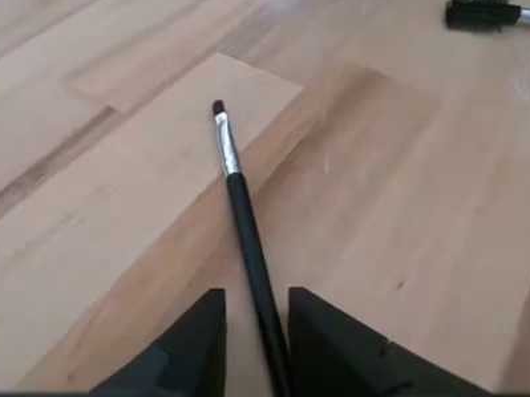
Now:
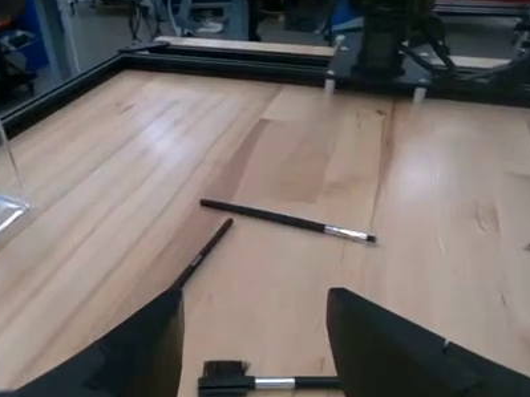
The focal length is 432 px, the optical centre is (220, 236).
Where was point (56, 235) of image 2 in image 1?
out of view
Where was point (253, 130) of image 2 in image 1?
out of view
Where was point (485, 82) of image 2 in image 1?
out of view
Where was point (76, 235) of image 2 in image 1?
out of view
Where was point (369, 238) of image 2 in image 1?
out of view
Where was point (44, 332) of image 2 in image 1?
out of view
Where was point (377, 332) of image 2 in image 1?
on the gripper
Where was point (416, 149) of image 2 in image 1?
out of view
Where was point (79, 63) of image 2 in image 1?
out of view
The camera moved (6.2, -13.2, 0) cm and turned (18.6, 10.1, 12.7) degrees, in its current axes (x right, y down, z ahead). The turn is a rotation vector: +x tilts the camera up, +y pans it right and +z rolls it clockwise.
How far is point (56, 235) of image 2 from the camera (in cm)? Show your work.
Match in image 1: out of view, so can't triangulate
Depth ≈ 33.4 cm
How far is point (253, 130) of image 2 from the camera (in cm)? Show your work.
Match in image 1: out of view, so can't triangulate
Depth ≈ 46.6 cm
